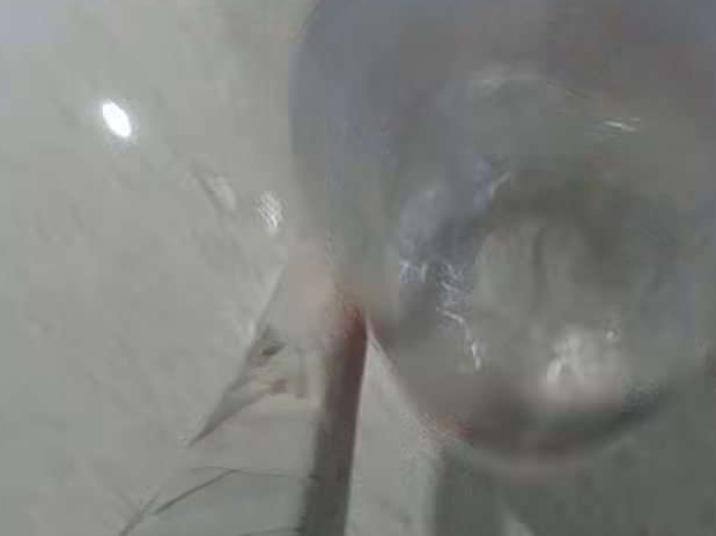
Prompt: Distance of pixel (x=6, y=135) relative to pixel (x=487, y=459)? Use meters. Reply in plain English.
Response: Looks like 0.139 m.

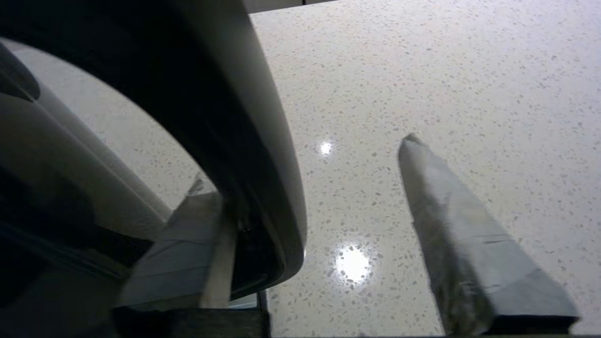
Prompt: Distance of pixel (x=358, y=25) relative to pixel (x=484, y=42)? Use meters. Reply in plain English.
Response: Looks like 0.135 m.

